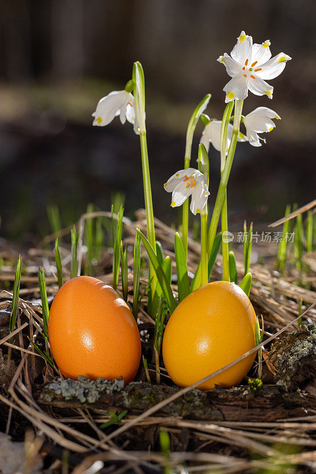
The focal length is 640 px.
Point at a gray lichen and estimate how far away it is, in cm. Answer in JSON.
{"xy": [81, 388], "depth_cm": 29.4}
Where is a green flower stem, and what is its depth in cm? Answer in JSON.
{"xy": [145, 160], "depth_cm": 33.0}
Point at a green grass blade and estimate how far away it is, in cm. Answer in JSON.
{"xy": [136, 275], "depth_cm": 33.8}
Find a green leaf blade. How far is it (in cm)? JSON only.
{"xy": [159, 274], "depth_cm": 32.1}
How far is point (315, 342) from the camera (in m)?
0.311
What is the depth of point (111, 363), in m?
0.302
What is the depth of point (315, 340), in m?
0.312
